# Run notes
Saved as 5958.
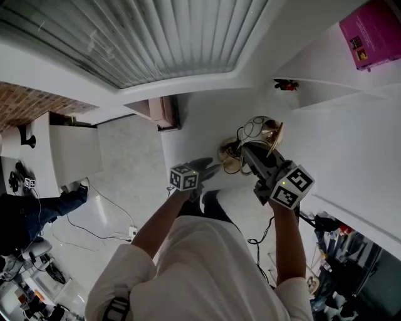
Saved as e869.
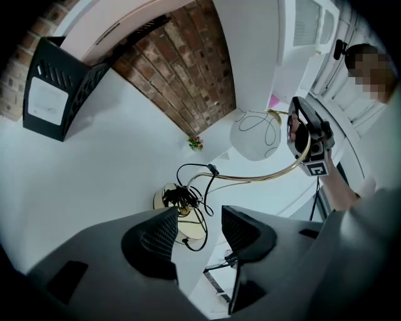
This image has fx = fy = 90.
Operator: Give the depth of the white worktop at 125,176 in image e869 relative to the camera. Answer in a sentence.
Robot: The white worktop at 125,176 in image e869 appears at a camera distance of 207 millimetres.
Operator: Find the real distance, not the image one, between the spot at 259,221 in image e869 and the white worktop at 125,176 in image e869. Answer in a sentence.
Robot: The distance separating the spot at 259,221 in image e869 and the white worktop at 125,176 in image e869 is roughly 285 millimetres.
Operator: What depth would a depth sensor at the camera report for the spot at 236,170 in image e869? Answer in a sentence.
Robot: The depth at the spot at 236,170 in image e869 is 871 millimetres.
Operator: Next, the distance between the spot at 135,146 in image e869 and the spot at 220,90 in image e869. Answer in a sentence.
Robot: Going straight from the spot at 135,146 in image e869 to the spot at 220,90 in image e869 covers 604 millimetres.
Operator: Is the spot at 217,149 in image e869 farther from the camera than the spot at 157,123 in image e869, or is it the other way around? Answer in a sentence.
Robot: As for the spot at 217,149 in image e869 and the spot at 157,123 in image e869, the farther away is the spot at 217,149 in image e869.
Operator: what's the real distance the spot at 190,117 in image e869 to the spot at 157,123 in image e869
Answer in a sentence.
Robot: As the crow flies, the spot at 190,117 in image e869 to the spot at 157,123 in image e869 is 274 millimetres.
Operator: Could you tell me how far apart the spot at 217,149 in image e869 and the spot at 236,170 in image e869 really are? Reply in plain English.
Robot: Straight-line distance, the spot at 217,149 in image e869 to the spot at 236,170 in image e869: 382 millimetres.
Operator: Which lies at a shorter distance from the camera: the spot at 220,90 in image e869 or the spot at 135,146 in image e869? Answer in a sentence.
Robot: Between the spot at 220,90 in image e869 and the spot at 135,146 in image e869, the one closer to the camera is the spot at 135,146 in image e869.
